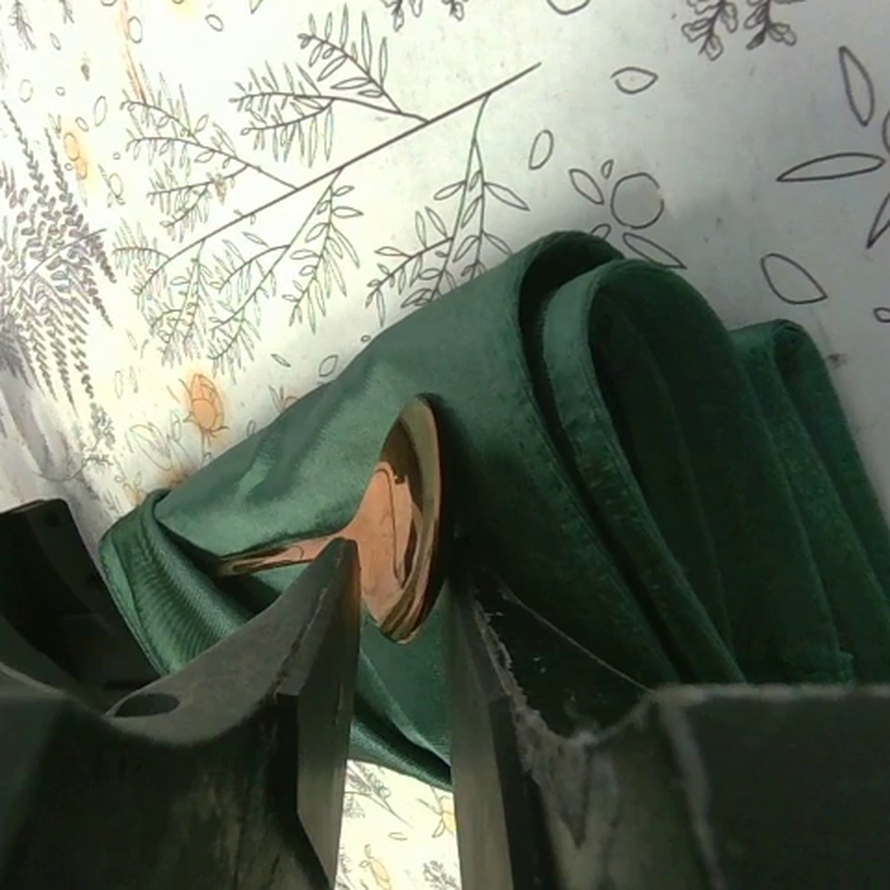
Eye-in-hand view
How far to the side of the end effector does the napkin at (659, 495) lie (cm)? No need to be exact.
right: 3 cm
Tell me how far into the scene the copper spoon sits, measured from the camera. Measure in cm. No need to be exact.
approx. 13 cm
